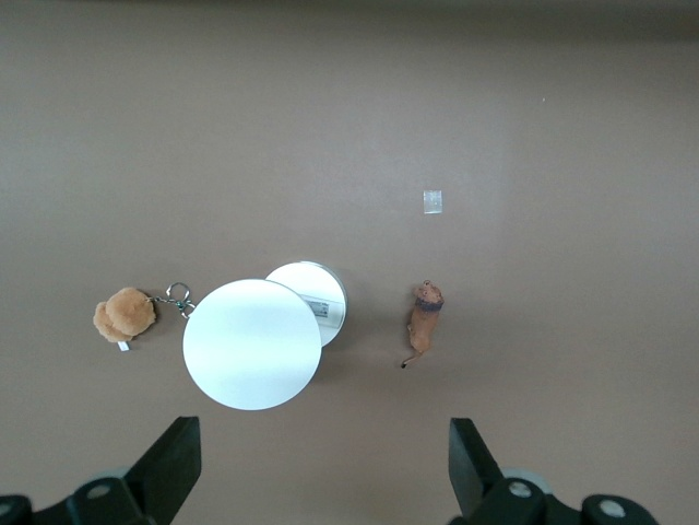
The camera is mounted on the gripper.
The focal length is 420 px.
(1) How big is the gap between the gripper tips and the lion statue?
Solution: 37.8 cm.
